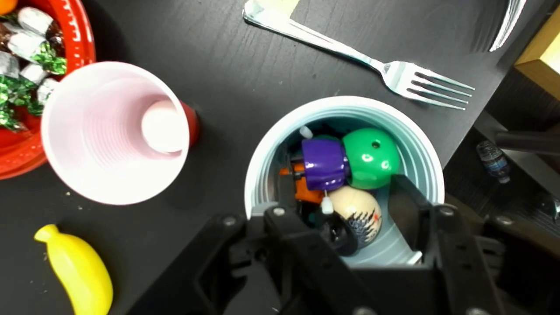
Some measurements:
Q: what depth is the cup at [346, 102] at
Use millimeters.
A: 156 mm
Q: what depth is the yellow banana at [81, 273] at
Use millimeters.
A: 262 mm
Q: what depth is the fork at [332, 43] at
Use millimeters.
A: 262 mm
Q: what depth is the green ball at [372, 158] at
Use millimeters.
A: 161 mm
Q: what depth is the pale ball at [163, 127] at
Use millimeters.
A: 255 mm
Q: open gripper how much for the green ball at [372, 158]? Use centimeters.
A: 2.5 cm
